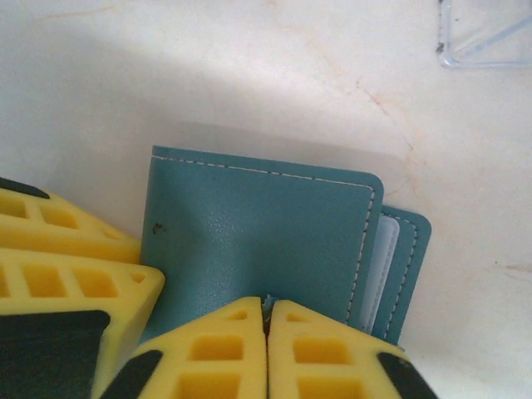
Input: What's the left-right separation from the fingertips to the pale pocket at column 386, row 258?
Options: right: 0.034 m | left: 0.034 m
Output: right: 0.034 m
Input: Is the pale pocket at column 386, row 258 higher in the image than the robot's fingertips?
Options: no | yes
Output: yes
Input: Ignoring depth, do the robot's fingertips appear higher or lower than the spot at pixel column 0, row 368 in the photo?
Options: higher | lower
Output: higher
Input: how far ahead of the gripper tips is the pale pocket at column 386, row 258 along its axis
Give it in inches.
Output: 0.3 in.
